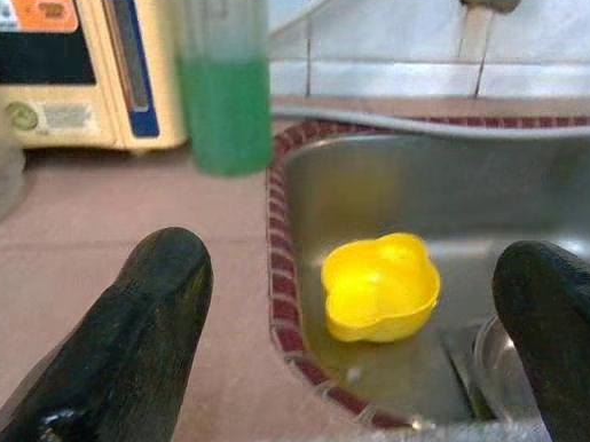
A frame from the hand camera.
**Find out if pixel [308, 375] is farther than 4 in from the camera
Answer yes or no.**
yes

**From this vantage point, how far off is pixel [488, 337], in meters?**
Roughly 0.375 m.

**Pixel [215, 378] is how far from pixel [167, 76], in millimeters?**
208 mm or so.

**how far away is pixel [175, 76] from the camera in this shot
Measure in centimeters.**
That's 31.6 cm.

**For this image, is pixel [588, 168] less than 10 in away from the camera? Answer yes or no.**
no

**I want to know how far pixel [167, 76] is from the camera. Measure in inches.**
The depth is 12.3 in.

